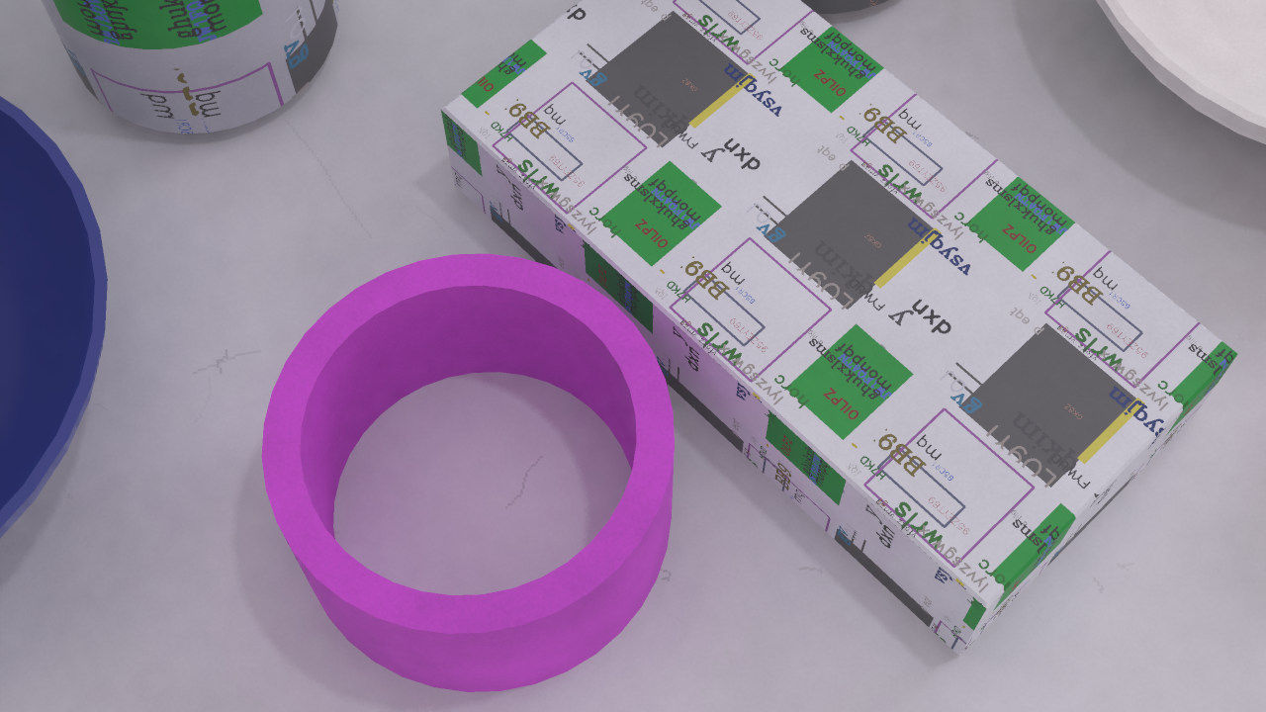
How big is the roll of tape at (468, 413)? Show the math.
True span ≈ 10.3 cm
Opposite edges: (468, 254), (468, 691)
Span in the image = 691 - 254 = 437 px
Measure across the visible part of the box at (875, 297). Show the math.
True span ≈ 18.4 cm
Opposite edges: (567, 10), (1102, 508)
Span in the image = √((1102 - 567)² + (508 - 10)²) = 731 px
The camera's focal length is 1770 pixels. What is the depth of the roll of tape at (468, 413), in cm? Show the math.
Depth = focal length · true span / span in the image = 1770 · 10.3 / 437 = 41.7 cm
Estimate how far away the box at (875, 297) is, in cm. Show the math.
Depth = focal length · true span / span in the image = 1770 · 18.4 / 731 = 44.6 cm
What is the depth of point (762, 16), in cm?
46.1
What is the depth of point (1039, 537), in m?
0.399
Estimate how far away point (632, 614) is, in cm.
42.9
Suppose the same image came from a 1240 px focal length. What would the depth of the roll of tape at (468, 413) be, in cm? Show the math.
Depth = focal length · true span / span in the image = 1240 · 10.3 / 437 = 29.2 cm
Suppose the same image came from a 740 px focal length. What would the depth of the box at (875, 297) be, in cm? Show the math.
Depth = focal length · true span / span in the image = 740 · 18.4 / 731 = 18.6 cm
